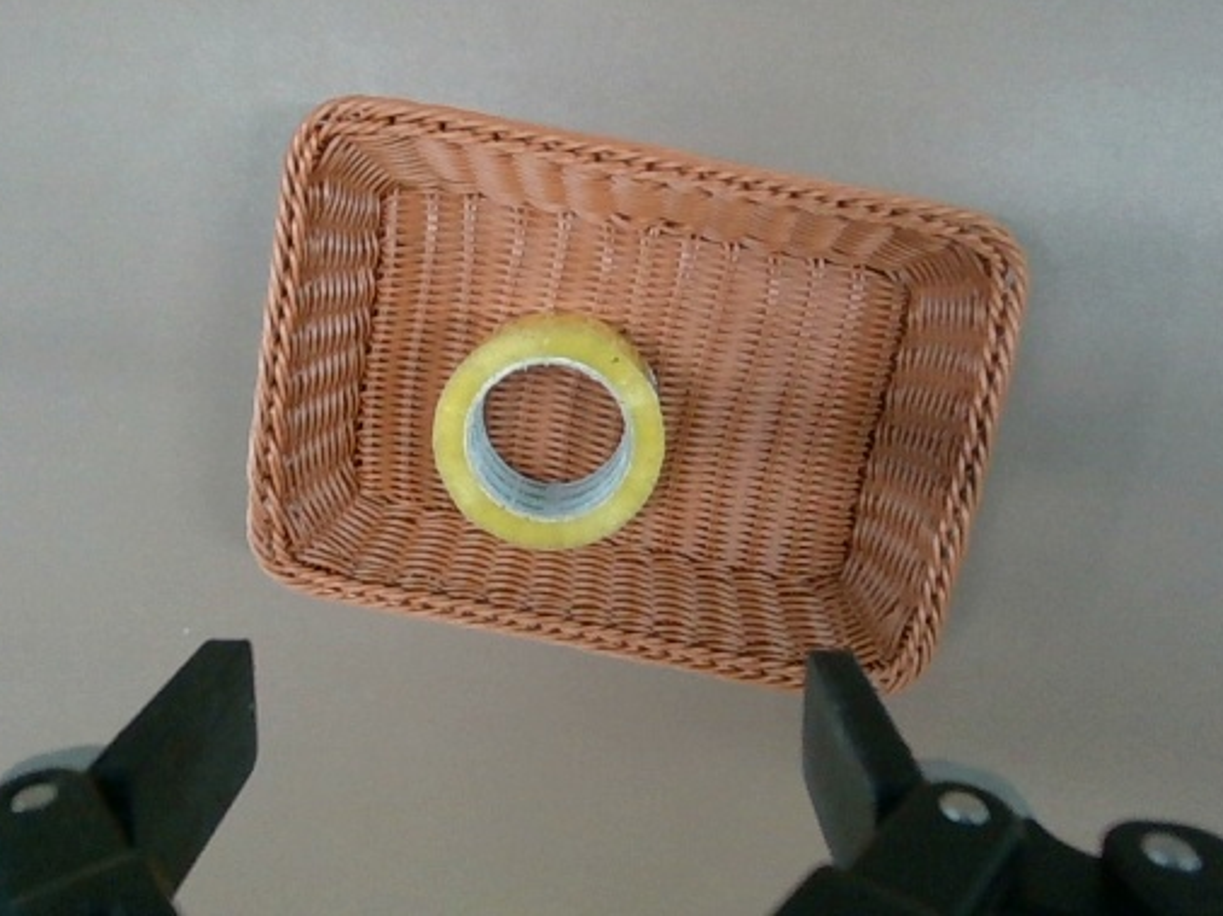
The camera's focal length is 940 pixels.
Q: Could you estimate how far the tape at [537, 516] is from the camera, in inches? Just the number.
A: 18.2
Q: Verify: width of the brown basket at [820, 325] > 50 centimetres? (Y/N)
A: N
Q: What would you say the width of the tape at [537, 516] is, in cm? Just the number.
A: 11.1
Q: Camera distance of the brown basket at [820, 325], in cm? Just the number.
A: 48.7
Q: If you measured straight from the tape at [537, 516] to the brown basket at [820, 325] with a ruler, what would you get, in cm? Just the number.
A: 17.5
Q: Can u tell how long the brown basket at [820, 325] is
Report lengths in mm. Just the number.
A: 343
